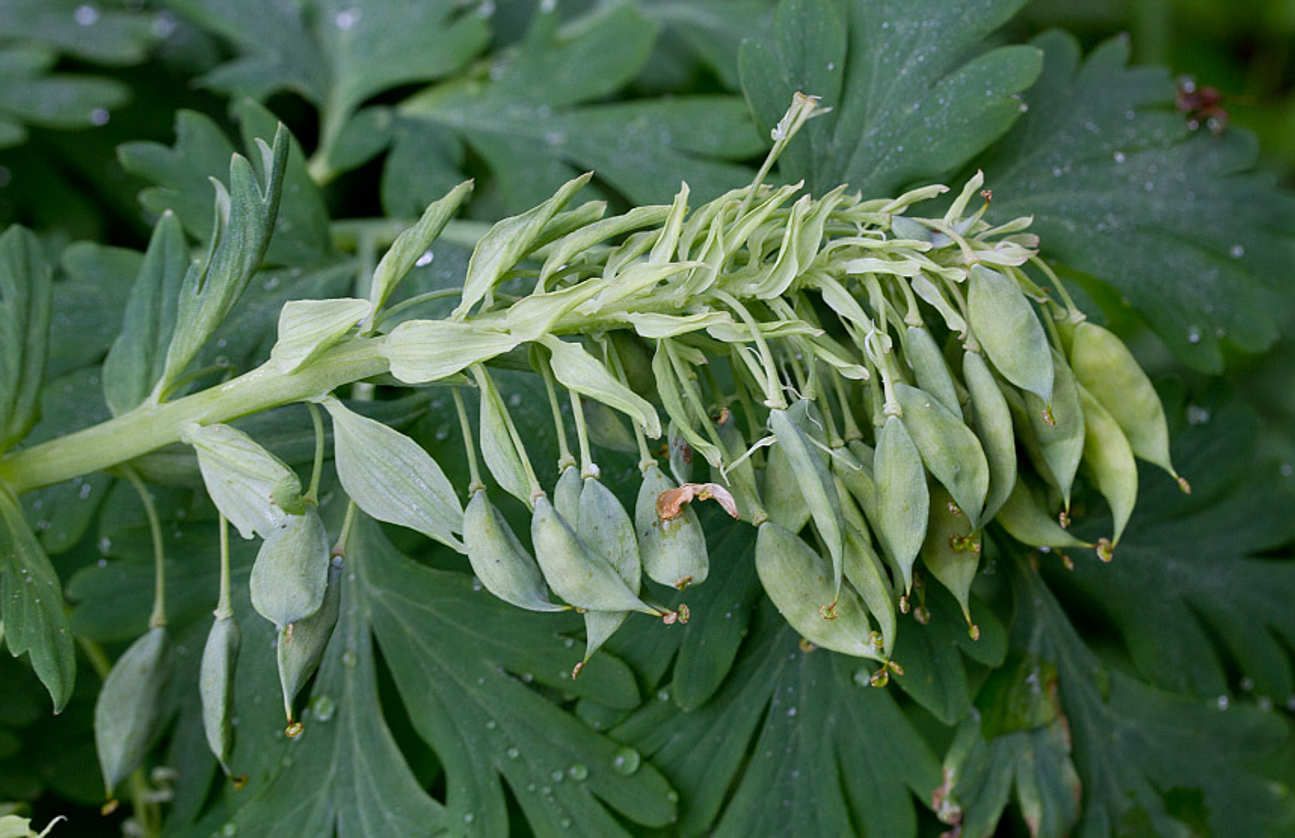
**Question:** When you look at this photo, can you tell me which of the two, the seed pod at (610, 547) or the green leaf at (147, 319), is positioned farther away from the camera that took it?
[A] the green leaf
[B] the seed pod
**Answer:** A

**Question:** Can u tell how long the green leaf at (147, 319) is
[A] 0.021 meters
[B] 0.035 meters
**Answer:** A

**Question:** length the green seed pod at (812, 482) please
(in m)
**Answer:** 0.014 meters

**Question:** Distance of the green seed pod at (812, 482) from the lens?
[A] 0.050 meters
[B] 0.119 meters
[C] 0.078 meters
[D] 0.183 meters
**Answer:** B

